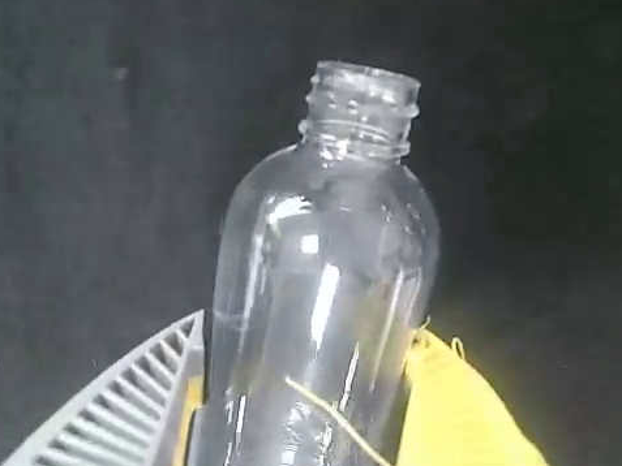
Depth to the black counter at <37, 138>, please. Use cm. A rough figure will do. 13 centimeters
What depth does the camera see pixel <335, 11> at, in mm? 121 millimeters
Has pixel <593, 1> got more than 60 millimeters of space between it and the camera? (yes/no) Yes
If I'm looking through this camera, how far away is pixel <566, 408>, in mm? 154 millimeters
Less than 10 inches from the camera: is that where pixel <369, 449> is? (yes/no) Yes
